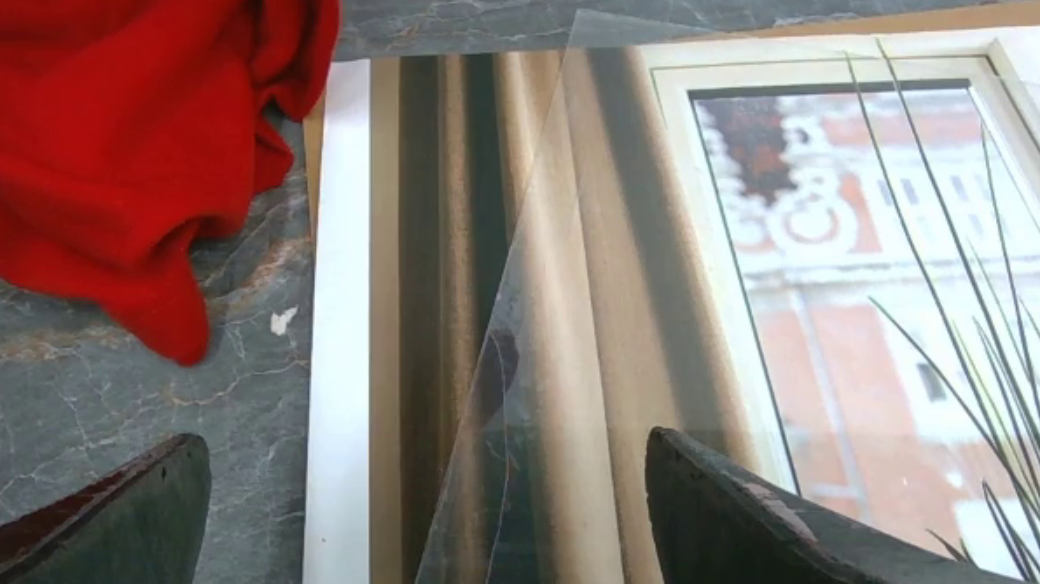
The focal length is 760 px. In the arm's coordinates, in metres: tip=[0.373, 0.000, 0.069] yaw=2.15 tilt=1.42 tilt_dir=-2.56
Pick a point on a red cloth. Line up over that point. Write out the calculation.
Red cloth: at (55, 69)
Where the gripper would land: (433, 537)
Error right in the image ~ -0.103 m
Error up in the image ~ 0.116 m
Image right, in the arm's axes = (cos(yaw), sin(yaw)) = (cos(2.15), sin(2.15)) = (-0.547, 0.837)
Image up, in the arm's axes = (-sin(yaw), cos(yaw)) = (-0.837, -0.547)
Move = error right * image right + error up * image up = -0.103 * (-0.547, 0.837) + 0.116 * (-0.837, -0.547) = (-0.041, -0.150) m
Target = tip + move = (0.373, 0.000) + (-0.041, -0.150) = (0.332, -0.150) m
Length of the move = sqrt((-0.041)**2 + (-0.150)**2) = 0.156 m
Lined up already (within 0.02 m)? 0.156 >= 0.02, so no
